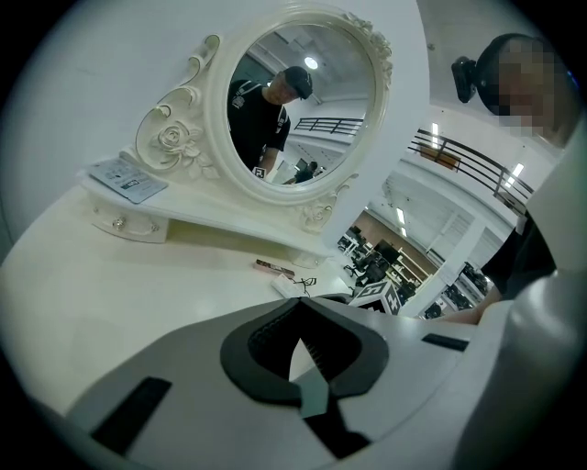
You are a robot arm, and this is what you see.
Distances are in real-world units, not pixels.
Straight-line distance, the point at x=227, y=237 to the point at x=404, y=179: 322.2 centimetres.
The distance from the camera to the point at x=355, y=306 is 21.1 centimetres.
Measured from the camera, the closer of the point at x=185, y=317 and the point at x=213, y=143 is the point at x=185, y=317.
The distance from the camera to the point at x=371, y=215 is 412.3 centimetres.
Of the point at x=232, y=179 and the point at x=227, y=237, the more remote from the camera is the point at x=227, y=237.
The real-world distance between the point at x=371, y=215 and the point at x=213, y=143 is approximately 471.7 centimetres.
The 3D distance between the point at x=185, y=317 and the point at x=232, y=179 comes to 30.4 centimetres.
